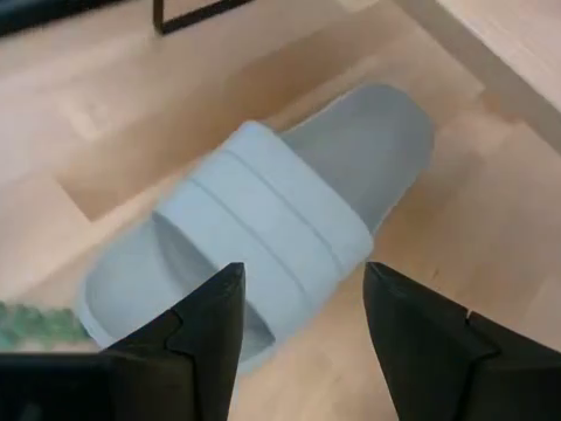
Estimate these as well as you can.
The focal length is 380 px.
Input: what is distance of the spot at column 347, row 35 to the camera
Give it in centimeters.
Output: 37.1 centimeters
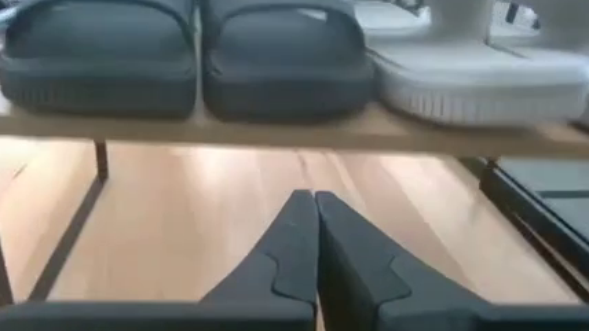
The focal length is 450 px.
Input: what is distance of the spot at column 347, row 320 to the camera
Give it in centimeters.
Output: 7.4 centimeters
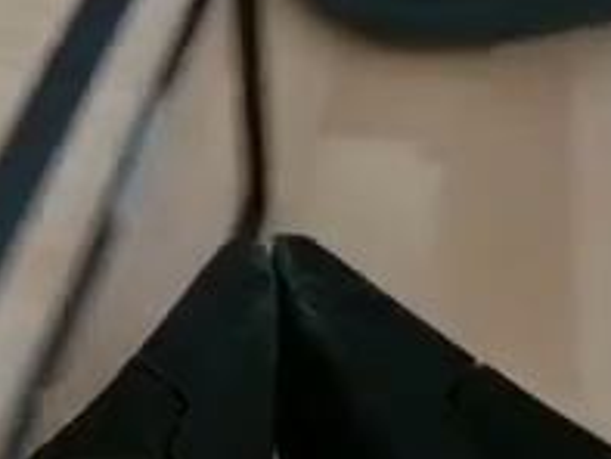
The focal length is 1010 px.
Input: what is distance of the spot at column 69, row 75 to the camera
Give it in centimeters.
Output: 22.1 centimeters
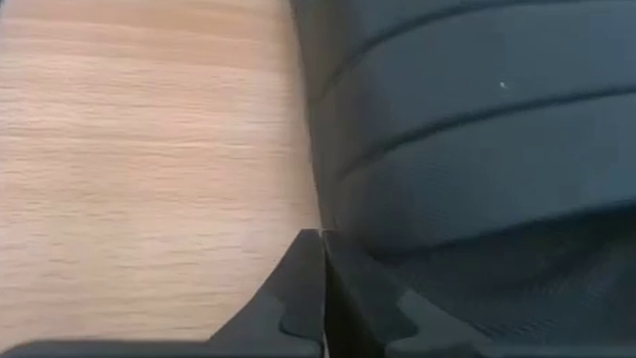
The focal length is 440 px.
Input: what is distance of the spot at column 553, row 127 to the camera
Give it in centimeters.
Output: 9.0 centimeters
